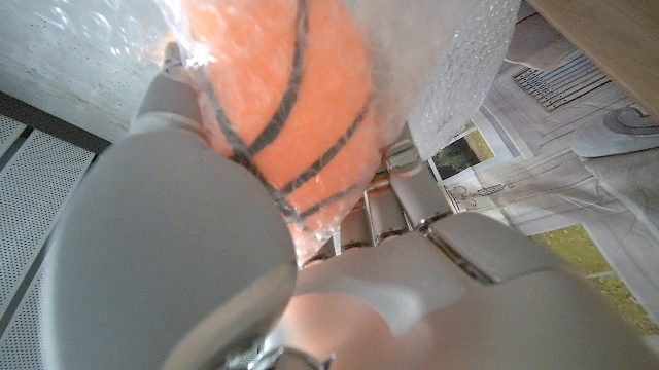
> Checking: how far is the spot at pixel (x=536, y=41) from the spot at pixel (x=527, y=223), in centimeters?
44.6 centimeters
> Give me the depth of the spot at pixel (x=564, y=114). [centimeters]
46.9 centimeters
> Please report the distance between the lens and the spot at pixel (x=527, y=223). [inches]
16.5 inches
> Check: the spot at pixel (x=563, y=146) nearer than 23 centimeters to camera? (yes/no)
no
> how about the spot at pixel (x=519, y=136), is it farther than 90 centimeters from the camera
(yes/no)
no
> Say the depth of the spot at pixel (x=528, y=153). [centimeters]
48.7 centimeters
